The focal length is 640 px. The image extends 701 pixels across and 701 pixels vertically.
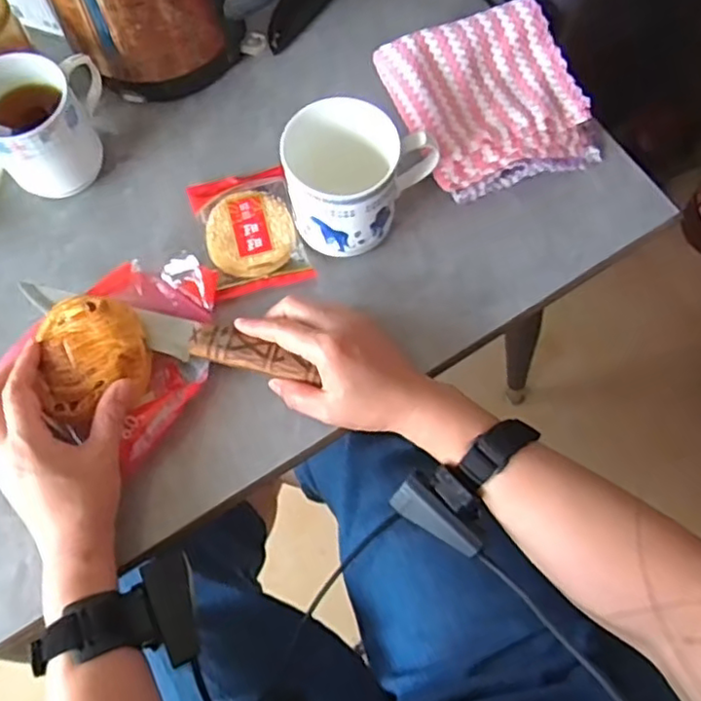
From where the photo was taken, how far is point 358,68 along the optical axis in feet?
1.920

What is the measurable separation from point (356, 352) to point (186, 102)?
1.024ft

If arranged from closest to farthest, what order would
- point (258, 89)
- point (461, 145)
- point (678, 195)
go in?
point (461, 145), point (258, 89), point (678, 195)

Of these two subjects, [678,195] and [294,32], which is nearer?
[294,32]

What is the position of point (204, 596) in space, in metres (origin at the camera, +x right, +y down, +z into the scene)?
(-0.126, 0.213, 0.557)

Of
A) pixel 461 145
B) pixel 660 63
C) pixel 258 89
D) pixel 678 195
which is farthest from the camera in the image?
pixel 678 195

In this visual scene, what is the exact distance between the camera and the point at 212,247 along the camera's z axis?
52.5 cm

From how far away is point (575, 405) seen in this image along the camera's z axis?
1187mm

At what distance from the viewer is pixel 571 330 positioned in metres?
1.190

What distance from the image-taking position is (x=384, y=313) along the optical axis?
0.535 m

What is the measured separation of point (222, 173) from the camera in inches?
22.35

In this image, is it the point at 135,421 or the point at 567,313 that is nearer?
the point at 135,421

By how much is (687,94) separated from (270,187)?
2.701ft

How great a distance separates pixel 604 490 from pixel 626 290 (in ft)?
2.890

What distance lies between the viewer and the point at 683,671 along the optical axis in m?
0.351

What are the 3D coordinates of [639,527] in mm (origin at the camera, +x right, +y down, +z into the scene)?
(176, 108, 387)

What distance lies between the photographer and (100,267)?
0.533 m

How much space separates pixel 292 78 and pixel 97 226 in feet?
0.733

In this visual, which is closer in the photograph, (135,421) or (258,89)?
(135,421)

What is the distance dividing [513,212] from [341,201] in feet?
0.585

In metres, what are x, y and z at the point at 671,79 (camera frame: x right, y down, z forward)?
(0.517, -0.437, 1.017)

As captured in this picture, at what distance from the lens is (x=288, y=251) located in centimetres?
52.2

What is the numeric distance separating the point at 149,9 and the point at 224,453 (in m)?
0.348
